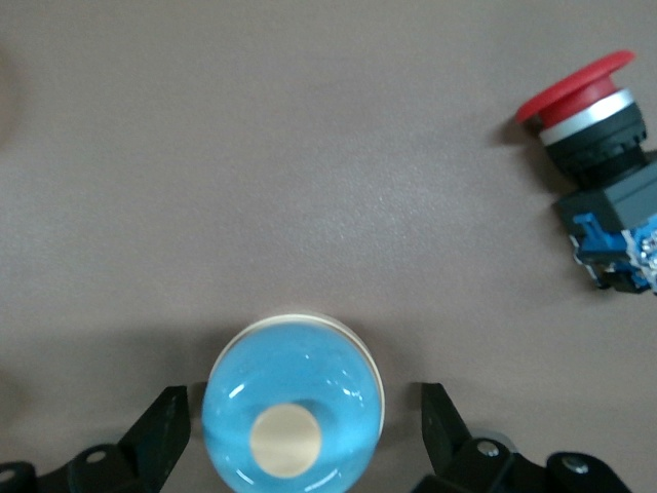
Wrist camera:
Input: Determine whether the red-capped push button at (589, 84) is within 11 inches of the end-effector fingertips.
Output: Yep
